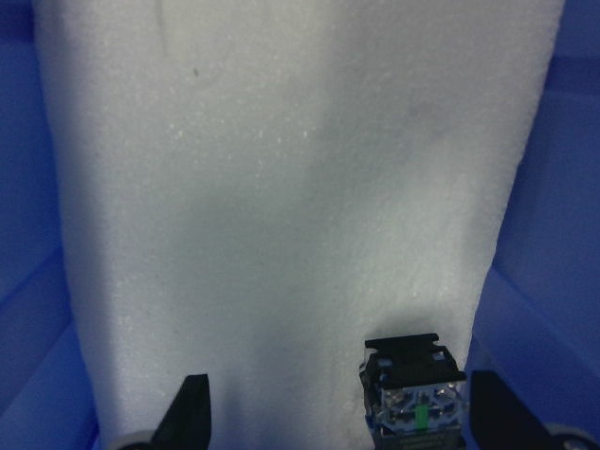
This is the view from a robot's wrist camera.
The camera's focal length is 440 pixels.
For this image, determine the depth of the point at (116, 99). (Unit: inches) 6.6in
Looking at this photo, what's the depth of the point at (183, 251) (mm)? 193mm
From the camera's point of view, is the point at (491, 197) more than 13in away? No
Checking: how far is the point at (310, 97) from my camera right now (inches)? 6.9in
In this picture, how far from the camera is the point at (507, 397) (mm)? 120mm
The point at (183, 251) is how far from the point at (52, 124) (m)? 0.071m
